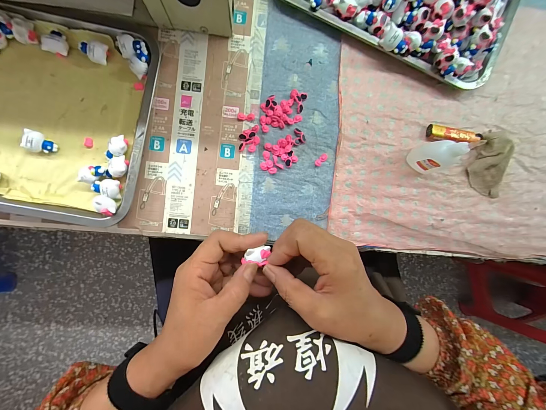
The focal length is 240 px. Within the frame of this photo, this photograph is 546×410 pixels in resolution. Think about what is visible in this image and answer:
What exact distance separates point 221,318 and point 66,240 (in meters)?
1.16

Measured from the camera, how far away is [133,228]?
0.32 m

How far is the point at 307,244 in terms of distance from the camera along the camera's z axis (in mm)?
200

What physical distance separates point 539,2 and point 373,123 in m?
0.33

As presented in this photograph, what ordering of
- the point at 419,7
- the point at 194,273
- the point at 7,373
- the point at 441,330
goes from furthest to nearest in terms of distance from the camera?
1. the point at 7,373
2. the point at 419,7
3. the point at 441,330
4. the point at 194,273

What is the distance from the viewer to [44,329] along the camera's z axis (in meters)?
1.00

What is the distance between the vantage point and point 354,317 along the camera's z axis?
0.660 feet

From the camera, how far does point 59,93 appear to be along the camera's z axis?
315mm

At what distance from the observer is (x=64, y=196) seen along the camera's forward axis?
1.025 feet

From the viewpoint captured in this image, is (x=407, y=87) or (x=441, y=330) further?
(x=407, y=87)

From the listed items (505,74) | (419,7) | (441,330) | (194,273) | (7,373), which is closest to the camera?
(194,273)

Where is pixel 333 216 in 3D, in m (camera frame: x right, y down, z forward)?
(0.089, 0.017, 0.343)

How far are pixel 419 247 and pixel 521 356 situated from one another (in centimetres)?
128.0

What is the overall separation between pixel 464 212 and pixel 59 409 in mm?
539

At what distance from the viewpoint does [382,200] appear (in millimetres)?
352

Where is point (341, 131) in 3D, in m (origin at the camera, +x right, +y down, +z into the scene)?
(0.100, -0.107, 0.343)

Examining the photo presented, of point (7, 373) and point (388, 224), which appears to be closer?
point (388, 224)

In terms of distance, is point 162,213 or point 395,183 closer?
point 162,213

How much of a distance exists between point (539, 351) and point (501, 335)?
0.17 metres

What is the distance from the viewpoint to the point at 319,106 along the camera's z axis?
1.127ft

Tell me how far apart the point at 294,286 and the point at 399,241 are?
22.7cm

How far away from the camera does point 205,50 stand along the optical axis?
333 mm

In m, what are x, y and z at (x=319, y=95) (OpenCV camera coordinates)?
(0.068, -0.160, 0.344)
